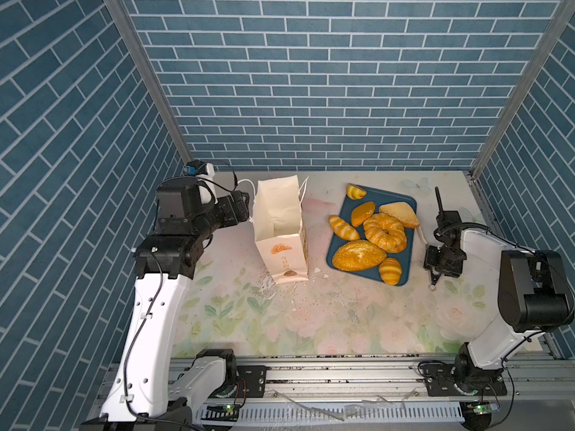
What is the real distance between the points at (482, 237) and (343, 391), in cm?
51.0
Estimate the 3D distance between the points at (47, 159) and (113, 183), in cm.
20.2
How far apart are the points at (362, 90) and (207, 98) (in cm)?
53.9
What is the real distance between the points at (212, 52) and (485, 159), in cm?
109.6
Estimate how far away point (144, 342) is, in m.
0.395
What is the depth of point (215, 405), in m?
0.734
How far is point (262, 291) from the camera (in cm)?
91.3
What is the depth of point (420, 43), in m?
0.885
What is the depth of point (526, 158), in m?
0.972
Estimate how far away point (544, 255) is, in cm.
51.0
